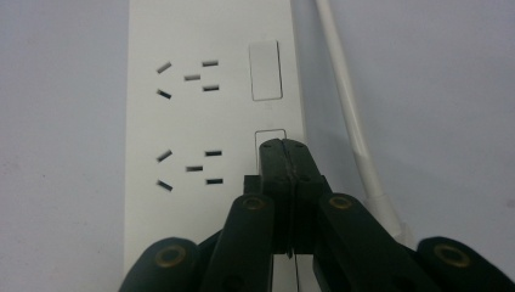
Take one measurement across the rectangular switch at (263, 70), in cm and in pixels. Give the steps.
Real size ≈ 1.3 cm
Edges: (251, 71), (279, 69)
Size in the image = sqrt((279 - 251)^2 + (71 - 69)^2) = 28 px
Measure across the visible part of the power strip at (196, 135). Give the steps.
Real size ≈ 8.3 cm
Edges: (126, 135), (304, 135)
Size in the image = 304 - 126 = 178 px
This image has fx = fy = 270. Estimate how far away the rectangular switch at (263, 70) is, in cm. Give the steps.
Depth = focal length * real size / size in the image = 270 * 1.3 / 28 = 12.5 cm
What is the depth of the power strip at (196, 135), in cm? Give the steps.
Depth = focal length * real size / size in the image = 270 * 8.3 / 178 = 12.6 cm
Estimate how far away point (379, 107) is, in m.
0.14
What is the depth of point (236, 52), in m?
0.13
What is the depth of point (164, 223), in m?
0.12
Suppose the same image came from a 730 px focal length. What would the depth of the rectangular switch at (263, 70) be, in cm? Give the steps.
Depth = focal length * real size / size in the image = 730 * 1.3 / 28 = 33.9 cm
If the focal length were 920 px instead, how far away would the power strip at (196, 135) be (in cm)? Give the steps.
Depth = focal length * real size / size in the image = 920 * 8.3 / 178 = 42.9 cm
